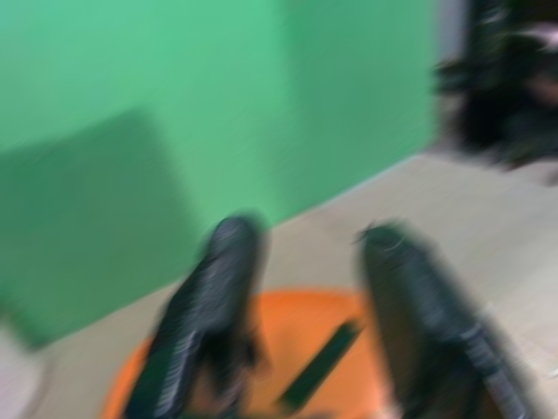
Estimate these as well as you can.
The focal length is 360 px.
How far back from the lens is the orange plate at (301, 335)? 30 cm
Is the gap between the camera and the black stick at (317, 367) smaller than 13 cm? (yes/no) no
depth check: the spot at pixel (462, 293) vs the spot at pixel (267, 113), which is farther the spot at pixel (267, 113)
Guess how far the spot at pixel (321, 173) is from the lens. 46 cm
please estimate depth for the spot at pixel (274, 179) 43 cm
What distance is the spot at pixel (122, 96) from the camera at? 32 cm
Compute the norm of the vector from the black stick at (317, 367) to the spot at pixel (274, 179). 22 cm
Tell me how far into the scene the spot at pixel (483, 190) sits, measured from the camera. 43 cm
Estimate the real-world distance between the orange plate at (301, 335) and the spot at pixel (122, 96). 26 cm
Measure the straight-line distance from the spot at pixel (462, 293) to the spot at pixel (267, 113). 35 cm
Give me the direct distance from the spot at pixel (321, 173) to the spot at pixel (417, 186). 13 cm
